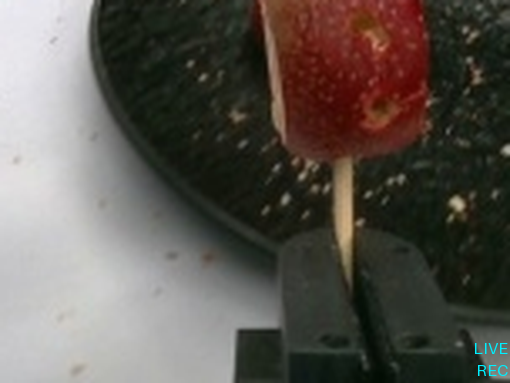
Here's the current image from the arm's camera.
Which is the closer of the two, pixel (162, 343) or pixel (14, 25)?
pixel (162, 343)
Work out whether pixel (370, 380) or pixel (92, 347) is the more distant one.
It's pixel (92, 347).
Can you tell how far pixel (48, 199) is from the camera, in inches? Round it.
Maybe 8 inches.
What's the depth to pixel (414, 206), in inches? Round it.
It's roughly 8 inches from the lens.
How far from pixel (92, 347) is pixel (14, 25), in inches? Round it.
I'd say 5 inches.
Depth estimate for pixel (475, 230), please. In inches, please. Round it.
Depth: 8 inches.
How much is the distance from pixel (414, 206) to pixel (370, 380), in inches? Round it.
Close to 5 inches.
